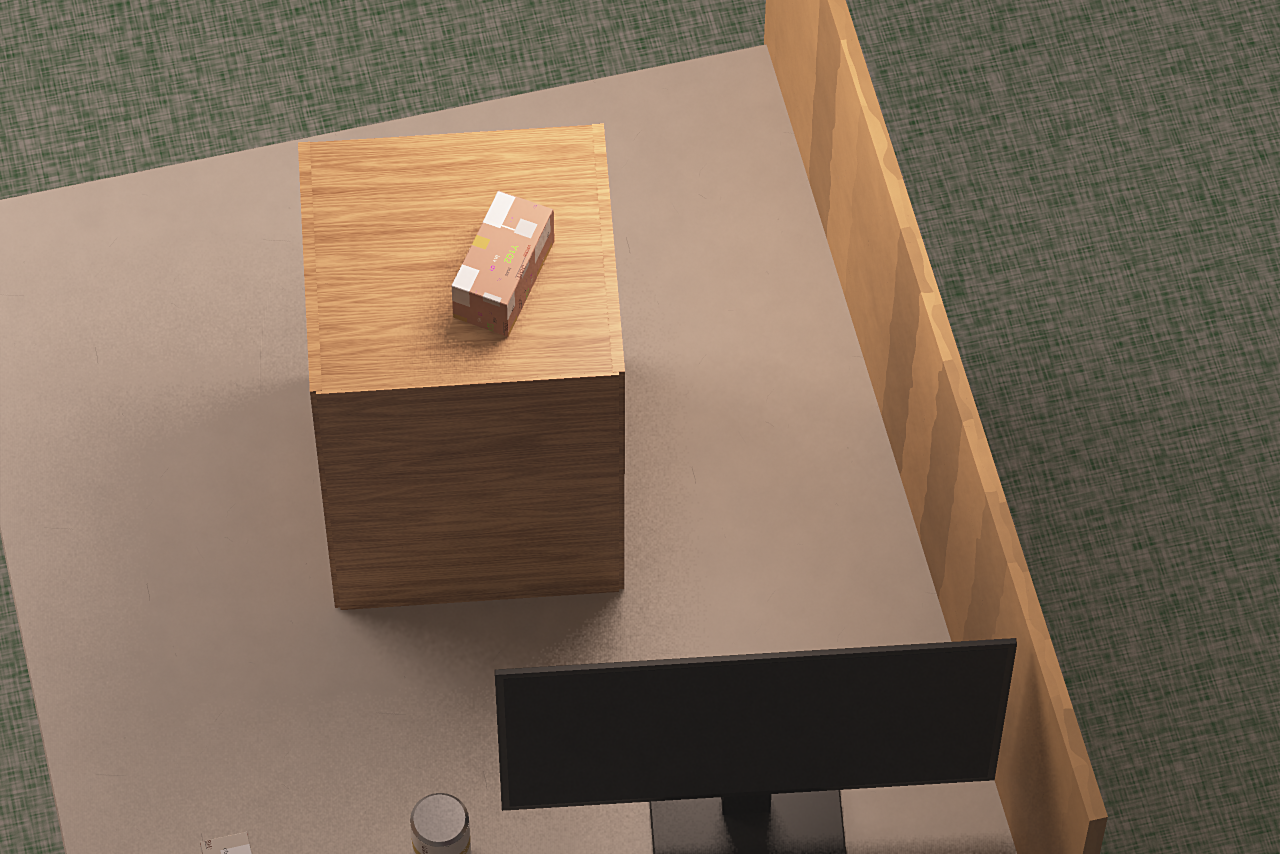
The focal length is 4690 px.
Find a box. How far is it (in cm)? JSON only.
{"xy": [503, 263], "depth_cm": 507.0}
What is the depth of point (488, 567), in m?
5.453
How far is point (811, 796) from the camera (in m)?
5.394
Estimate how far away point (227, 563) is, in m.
5.549
